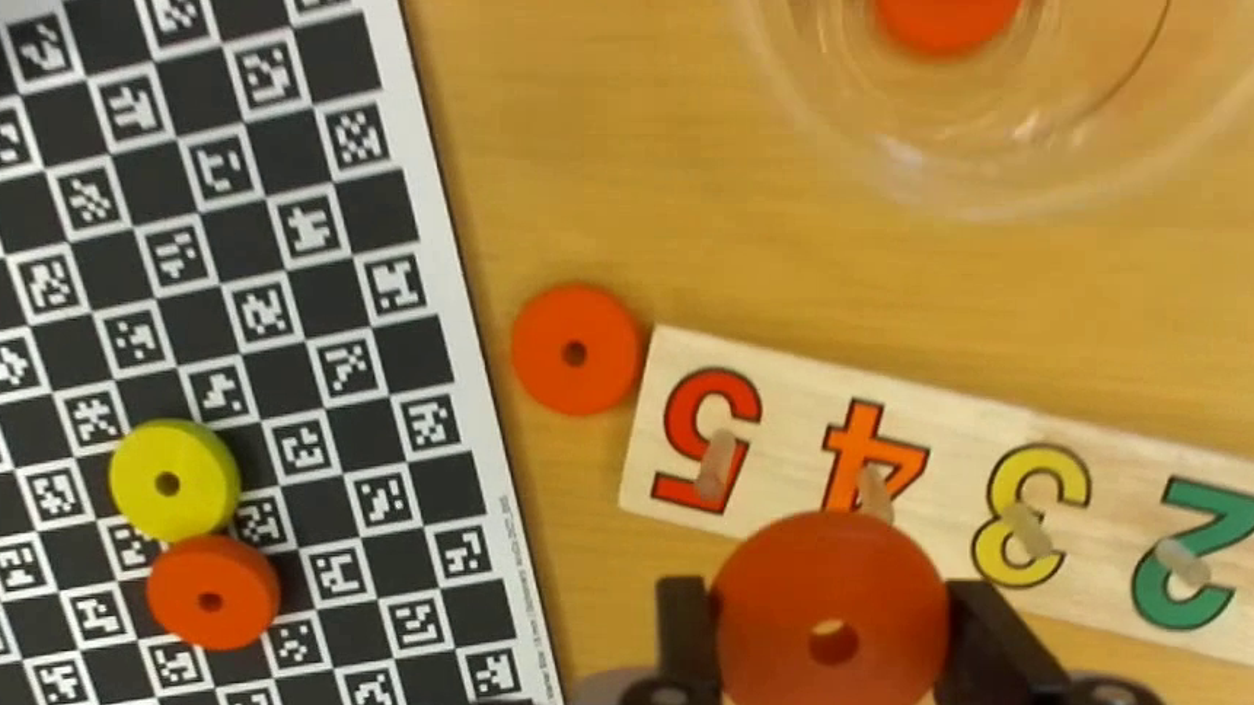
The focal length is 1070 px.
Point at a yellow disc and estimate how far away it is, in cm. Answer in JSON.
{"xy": [174, 478], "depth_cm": 31.6}
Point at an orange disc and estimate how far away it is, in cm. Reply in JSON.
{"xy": [827, 584], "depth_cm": 15.8}
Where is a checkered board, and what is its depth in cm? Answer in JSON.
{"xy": [89, 179], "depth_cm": 29.8}
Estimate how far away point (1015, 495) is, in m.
0.289
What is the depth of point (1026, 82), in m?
0.270
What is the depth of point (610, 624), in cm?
33.0
